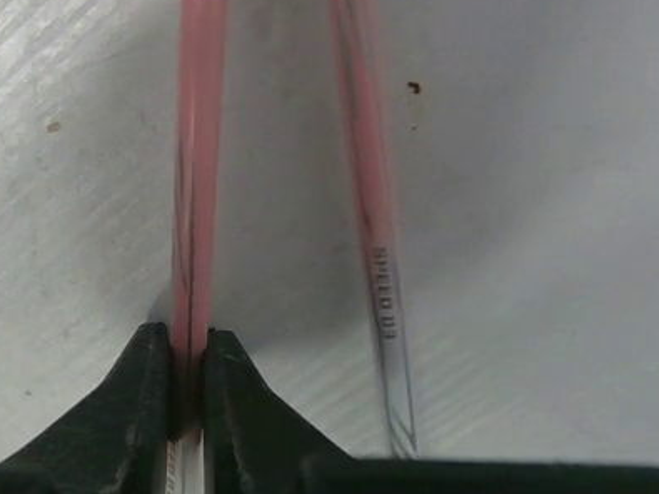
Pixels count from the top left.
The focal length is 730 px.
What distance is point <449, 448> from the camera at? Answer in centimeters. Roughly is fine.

Maybe 17 cm.

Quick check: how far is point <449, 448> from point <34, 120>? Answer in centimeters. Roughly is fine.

I get 11 cm.

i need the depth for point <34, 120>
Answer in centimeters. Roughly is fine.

12 cm.

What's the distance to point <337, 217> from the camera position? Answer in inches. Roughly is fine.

5 in from the camera.

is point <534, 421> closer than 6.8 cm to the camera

No

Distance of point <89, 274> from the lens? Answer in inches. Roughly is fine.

About 5 in.

